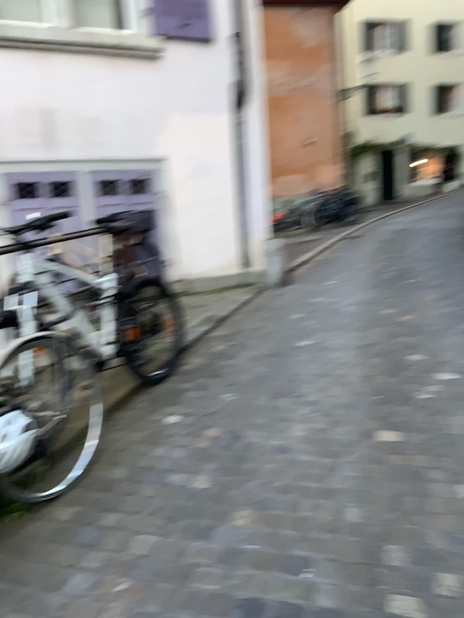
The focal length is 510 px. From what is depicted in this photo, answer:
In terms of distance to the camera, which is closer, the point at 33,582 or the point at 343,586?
the point at 343,586

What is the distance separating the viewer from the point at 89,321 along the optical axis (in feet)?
9.27

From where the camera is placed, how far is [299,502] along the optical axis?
2096 millimetres

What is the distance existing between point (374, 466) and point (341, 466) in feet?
0.49

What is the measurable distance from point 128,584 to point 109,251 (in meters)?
1.96

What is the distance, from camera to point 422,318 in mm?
4531

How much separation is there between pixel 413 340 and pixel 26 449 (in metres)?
2.96

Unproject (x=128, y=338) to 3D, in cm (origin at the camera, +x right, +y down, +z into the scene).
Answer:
(-61, 21, 304)

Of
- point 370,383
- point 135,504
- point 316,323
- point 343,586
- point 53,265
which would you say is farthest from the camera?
point 316,323

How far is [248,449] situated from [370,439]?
605 millimetres

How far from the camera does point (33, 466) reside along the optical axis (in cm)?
239

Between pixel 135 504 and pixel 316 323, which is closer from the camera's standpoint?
pixel 135 504

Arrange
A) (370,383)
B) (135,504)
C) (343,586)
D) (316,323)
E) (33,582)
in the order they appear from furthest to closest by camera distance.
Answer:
(316,323) > (370,383) > (135,504) > (33,582) > (343,586)

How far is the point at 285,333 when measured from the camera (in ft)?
14.6

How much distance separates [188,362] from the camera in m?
3.85

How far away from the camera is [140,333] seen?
318 cm

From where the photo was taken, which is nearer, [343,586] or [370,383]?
[343,586]

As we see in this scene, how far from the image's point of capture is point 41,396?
217 cm

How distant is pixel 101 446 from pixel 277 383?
122 centimetres

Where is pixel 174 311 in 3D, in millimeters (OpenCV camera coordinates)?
(-403, 65, 3643)

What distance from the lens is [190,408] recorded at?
3045mm

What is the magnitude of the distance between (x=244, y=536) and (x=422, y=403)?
1501 mm

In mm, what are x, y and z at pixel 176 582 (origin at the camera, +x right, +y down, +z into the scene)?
(-180, 923, 1699)
